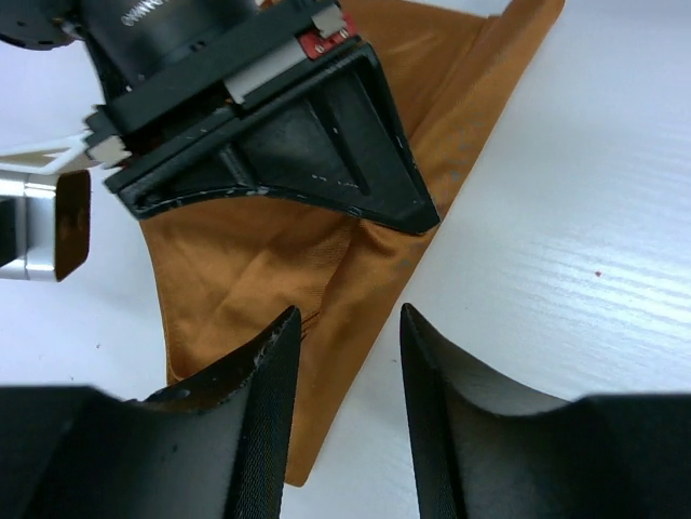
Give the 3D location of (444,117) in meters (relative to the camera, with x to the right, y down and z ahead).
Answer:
(0.045, -0.069, 0.204)

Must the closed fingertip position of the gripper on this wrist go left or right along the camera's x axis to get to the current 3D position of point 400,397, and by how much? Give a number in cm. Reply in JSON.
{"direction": "right", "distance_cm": 2.5}

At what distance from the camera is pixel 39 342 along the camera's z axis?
0.953 ft

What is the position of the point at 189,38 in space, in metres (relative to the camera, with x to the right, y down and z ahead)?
(-0.052, -0.071, 0.134)

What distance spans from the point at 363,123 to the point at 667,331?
0.481 ft

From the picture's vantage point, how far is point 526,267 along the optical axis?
191mm

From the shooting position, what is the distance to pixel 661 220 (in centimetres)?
17.5

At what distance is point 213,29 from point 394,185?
0.09 meters

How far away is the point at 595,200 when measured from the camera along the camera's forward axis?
0.19m

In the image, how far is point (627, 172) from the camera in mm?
183

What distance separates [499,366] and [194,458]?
0.521 ft

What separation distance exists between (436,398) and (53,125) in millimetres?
373

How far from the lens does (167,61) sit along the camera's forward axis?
136 mm

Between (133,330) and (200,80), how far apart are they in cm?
18.9

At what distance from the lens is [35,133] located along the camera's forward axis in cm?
33.4

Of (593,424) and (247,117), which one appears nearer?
(593,424)

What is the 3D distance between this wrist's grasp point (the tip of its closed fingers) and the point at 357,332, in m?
0.05

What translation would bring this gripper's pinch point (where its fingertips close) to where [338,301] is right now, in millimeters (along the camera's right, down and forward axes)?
(-4, 0, 51)

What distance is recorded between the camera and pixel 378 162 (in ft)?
0.55

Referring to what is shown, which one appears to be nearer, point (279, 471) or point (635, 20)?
point (279, 471)

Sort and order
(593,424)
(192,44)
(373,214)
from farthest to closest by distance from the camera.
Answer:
(373,214) → (192,44) → (593,424)

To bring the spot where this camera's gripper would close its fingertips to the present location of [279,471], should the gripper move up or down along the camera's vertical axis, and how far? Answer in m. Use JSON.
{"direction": "down", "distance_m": 0.038}

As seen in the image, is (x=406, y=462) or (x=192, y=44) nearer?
(x=192, y=44)

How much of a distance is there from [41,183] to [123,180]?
3.4cm

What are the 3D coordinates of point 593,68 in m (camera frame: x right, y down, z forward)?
(0.113, -0.090, 0.196)

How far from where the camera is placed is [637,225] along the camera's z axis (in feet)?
0.58

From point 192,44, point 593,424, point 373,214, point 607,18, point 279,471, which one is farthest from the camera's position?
point 607,18
